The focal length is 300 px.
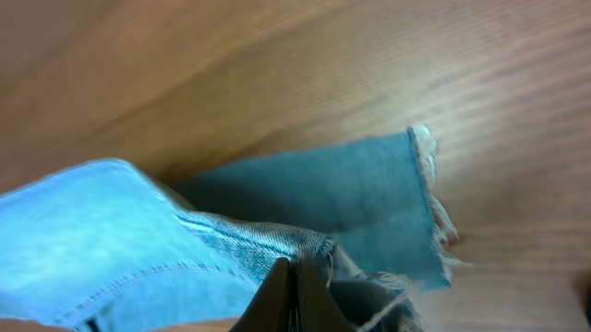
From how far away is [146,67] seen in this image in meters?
0.393

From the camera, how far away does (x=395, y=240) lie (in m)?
0.251

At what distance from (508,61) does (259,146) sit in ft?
0.725

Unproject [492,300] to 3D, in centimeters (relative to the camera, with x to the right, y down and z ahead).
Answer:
(14.9, 10.1, 22.0)

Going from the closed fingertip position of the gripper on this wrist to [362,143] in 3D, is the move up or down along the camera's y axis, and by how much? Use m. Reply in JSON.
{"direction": "up", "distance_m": 0.053}

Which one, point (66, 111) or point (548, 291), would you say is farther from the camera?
point (66, 111)

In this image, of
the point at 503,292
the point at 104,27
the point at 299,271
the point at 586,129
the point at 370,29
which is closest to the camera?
the point at 299,271

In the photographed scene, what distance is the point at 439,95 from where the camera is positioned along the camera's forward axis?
0.757 feet

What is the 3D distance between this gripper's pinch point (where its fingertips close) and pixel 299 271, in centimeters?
1.5

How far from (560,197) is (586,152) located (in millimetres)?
33

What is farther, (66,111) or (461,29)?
(66,111)

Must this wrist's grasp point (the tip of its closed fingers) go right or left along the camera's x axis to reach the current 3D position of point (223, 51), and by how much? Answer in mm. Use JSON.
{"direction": "left", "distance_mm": 76}

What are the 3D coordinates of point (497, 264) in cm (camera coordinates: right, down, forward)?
(15.0, 7.3, 21.8)

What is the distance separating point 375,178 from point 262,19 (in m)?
0.195

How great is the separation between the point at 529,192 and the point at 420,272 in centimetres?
9.9

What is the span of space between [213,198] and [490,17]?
0.998 feet

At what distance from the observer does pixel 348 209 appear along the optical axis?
10.62 inches

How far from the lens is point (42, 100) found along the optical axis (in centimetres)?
53.4

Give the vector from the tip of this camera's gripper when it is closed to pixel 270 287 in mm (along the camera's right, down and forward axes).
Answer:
(-5, -5, -23)

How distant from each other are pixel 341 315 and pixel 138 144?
1.366 ft

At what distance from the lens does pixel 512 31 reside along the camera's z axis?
20.7 cm

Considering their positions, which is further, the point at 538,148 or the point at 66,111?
the point at 66,111

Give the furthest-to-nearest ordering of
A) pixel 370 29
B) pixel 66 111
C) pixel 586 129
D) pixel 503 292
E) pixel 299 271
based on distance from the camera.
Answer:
pixel 66 111, pixel 370 29, pixel 503 292, pixel 586 129, pixel 299 271

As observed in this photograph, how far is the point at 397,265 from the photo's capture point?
0.251 m

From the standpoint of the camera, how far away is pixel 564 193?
198 millimetres

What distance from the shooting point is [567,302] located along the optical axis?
0.656ft

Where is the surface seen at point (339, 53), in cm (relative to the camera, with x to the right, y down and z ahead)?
(4.2, -9.9, 26.7)
